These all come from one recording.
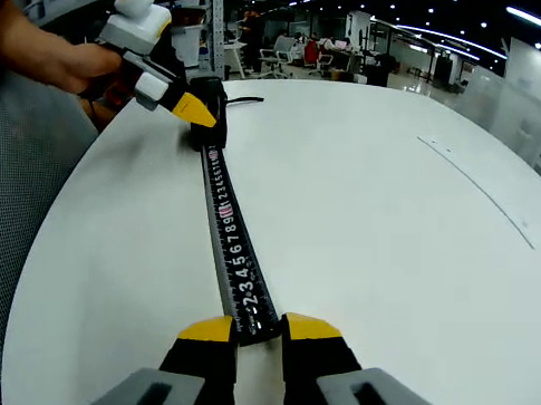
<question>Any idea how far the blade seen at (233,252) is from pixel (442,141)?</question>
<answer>0.47 m</answer>
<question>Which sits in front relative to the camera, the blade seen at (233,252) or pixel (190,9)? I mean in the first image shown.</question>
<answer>The blade seen at (233,252)</answer>
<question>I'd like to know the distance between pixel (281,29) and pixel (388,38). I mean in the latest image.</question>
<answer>2.68 m</answer>
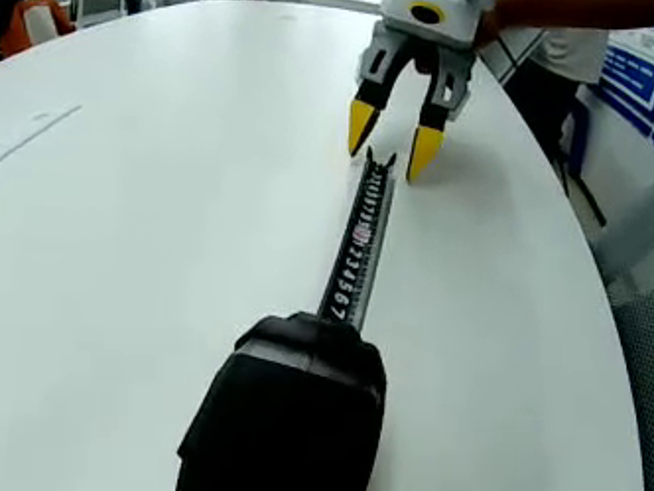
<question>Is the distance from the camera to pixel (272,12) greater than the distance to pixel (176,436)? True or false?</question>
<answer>True</answer>
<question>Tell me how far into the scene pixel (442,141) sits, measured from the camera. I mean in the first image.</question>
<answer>0.38 m</answer>
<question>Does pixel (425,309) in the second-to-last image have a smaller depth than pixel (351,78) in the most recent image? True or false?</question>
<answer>True</answer>
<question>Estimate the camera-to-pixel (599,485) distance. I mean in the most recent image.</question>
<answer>0.16 m</answer>
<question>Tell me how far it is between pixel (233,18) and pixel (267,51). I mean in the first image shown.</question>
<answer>1.50 m</answer>
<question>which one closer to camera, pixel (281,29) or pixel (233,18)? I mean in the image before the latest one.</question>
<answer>Pixel (233,18)</answer>
